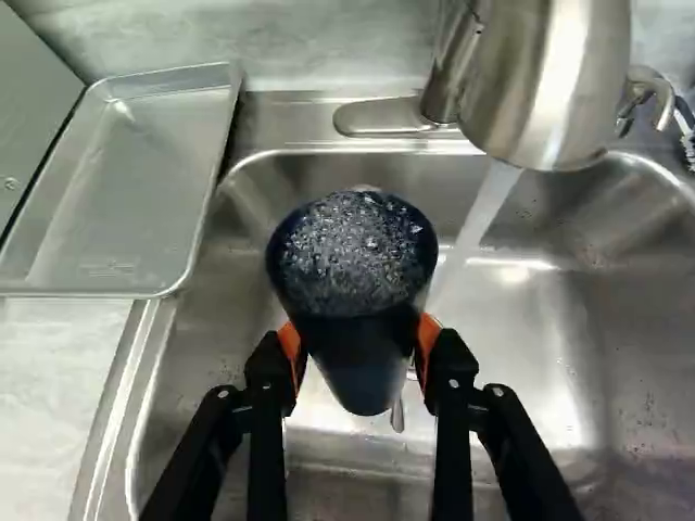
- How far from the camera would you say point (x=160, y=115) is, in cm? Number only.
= 34.9
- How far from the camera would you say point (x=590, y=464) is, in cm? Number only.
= 33.1
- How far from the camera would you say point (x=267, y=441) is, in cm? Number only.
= 9.9
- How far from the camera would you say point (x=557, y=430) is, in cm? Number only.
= 35.2
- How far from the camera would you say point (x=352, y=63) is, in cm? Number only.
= 33.4
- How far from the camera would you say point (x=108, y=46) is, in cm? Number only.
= 32.5
